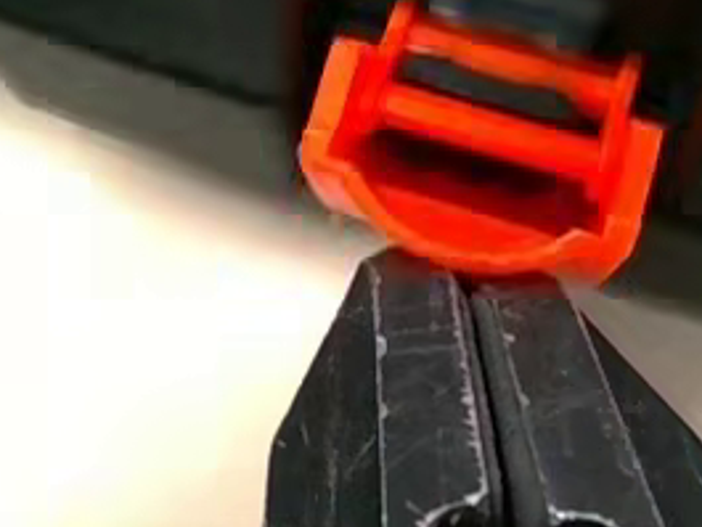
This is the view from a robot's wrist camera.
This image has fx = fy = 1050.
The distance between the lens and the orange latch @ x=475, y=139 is 3.6 inches.
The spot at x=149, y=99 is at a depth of 4.6 inches.
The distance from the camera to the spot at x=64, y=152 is 5.6 inches.
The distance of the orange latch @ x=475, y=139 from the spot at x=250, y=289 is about 2.0 inches.
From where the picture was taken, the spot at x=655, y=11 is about 3.7 inches away.
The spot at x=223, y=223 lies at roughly 5.4 inches from the camera.
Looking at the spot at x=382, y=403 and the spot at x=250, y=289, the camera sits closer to the spot at x=382, y=403.
